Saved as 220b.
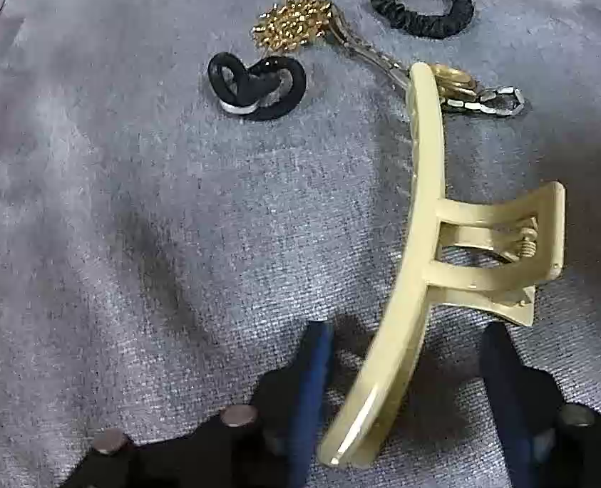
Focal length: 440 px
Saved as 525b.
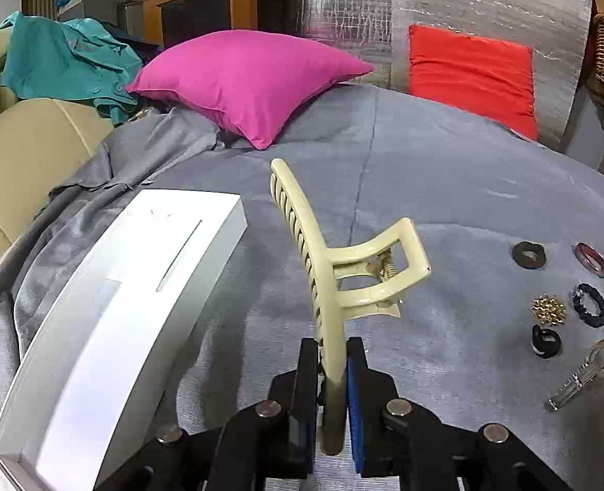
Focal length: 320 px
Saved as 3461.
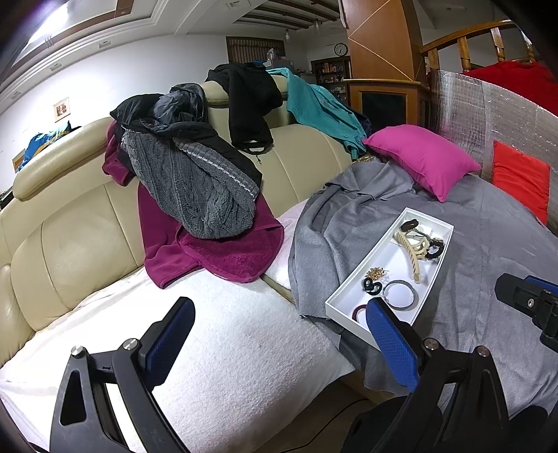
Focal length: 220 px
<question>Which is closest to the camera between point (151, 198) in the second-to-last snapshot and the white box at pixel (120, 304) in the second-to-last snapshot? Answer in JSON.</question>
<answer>{"estimate": "white box at pixel (120, 304) in the second-to-last snapshot"}</answer>
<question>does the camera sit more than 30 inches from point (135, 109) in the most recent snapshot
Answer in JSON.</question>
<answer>{"estimate": false}</answer>
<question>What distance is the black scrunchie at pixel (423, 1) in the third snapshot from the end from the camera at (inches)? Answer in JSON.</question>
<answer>{"estimate_in": 7.6}</answer>
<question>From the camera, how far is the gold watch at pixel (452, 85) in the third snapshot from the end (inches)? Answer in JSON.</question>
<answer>{"estimate_in": 6.2}</answer>
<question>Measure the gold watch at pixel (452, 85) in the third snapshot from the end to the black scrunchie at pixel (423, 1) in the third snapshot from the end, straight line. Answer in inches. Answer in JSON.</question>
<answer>{"estimate_in": 2.8}</answer>
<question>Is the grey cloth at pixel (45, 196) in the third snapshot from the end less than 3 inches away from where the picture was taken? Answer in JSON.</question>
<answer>{"estimate": false}</answer>
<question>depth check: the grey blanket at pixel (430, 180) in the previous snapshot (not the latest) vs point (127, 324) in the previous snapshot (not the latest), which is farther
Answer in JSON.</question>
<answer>{"estimate": "grey blanket at pixel (430, 180) in the previous snapshot (not the latest)"}</answer>
